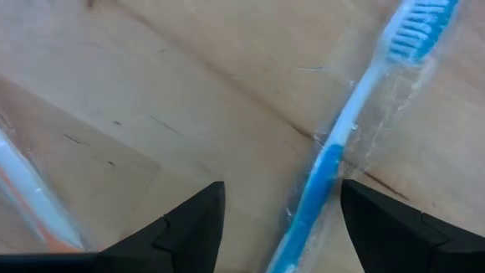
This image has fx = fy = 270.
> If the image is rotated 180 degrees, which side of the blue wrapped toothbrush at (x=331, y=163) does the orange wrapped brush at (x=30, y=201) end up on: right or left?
right
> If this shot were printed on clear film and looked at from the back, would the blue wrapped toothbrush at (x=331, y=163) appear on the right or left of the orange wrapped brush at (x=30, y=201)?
left
